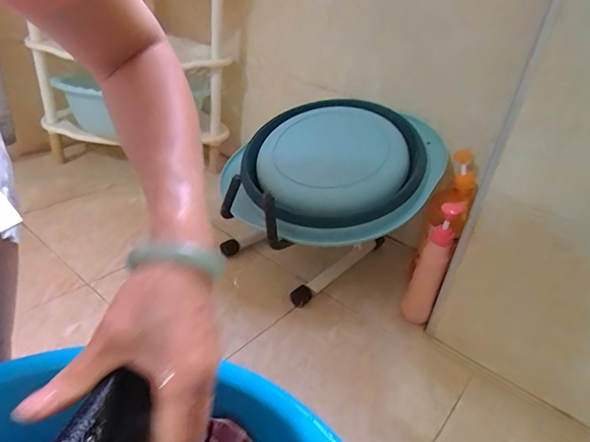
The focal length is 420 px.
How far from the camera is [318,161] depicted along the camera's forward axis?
0.763 metres

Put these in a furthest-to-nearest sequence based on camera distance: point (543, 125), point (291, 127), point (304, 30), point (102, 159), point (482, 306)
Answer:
point (102, 159)
point (304, 30)
point (291, 127)
point (482, 306)
point (543, 125)

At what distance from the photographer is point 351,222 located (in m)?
0.690

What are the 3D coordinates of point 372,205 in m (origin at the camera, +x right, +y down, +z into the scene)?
(0.129, -0.026, 0.701)

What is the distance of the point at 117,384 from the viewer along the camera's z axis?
248mm

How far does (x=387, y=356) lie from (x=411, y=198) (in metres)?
0.258

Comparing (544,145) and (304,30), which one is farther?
(304,30)

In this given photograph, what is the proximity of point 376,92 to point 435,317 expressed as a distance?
18.74 inches

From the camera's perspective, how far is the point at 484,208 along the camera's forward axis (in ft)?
2.048

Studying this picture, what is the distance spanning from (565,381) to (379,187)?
41.9cm

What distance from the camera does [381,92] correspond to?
0.895 metres

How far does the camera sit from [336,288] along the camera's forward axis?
828 mm

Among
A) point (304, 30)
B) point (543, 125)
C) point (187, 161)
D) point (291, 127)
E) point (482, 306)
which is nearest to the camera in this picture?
point (187, 161)

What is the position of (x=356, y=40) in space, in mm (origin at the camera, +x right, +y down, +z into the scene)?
(127, -372, 872)

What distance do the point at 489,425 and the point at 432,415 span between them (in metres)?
0.084

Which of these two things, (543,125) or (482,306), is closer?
(543,125)

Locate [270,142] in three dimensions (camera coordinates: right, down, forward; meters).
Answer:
(-0.046, -0.149, 0.807)

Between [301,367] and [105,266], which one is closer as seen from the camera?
[301,367]

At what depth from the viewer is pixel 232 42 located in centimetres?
108.7

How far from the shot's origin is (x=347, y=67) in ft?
3.010

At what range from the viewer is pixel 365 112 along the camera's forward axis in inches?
32.92

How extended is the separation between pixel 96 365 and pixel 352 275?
26.83 inches

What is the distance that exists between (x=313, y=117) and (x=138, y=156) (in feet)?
1.802
